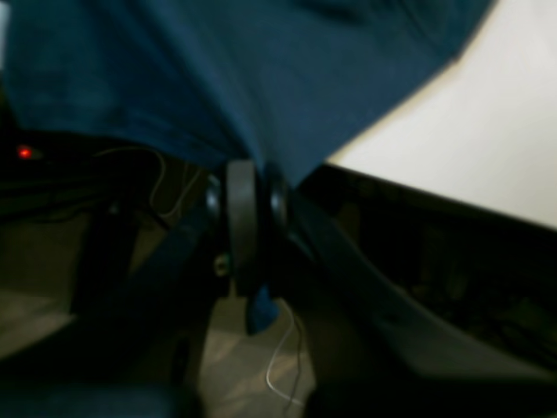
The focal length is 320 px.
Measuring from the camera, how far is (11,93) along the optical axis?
0.438 feet

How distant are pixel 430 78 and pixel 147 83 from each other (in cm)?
14.2

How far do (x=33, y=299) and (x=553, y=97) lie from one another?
1.11 meters

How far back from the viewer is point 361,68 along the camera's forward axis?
15.6 centimetres

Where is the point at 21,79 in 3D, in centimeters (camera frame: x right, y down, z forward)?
(-11.4, -5.8, 13.3)

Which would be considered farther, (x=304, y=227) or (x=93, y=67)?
(x=93, y=67)

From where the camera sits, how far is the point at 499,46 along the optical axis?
0.18 meters

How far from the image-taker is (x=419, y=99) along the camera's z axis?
0.17 metres

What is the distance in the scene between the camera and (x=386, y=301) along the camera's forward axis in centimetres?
6.2

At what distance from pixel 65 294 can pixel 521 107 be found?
40.70 inches

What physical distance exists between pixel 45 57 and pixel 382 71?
0.508 feet

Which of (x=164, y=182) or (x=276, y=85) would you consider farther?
(x=164, y=182)

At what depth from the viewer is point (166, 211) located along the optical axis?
0.85 meters

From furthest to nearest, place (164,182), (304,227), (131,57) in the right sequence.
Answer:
(164,182) > (131,57) > (304,227)

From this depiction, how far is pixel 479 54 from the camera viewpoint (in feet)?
0.58

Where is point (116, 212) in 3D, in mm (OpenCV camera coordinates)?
(-424, 10, 803)

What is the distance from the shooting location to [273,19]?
0.15 m

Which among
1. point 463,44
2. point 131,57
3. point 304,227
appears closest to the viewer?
point 304,227

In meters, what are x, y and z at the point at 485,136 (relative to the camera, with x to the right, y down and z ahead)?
(0.116, -0.041, 0.186)

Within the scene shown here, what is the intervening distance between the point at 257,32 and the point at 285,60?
18mm

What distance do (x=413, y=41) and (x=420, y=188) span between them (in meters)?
0.08

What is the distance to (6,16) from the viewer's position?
0.13m

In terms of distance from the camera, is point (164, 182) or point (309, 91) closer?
point (309, 91)
